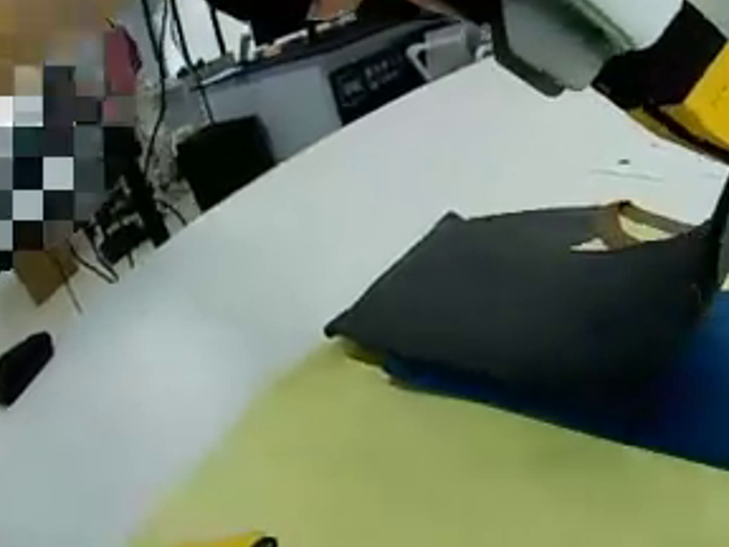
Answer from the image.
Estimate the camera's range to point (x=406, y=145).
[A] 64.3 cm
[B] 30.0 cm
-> [A] 64.3 cm
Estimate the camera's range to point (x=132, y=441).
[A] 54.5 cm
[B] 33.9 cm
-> [B] 33.9 cm
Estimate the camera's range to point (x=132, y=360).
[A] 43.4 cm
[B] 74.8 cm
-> [A] 43.4 cm
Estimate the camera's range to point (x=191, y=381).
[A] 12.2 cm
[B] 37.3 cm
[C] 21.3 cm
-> [B] 37.3 cm
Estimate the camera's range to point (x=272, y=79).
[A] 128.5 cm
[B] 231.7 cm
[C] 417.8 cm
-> [B] 231.7 cm
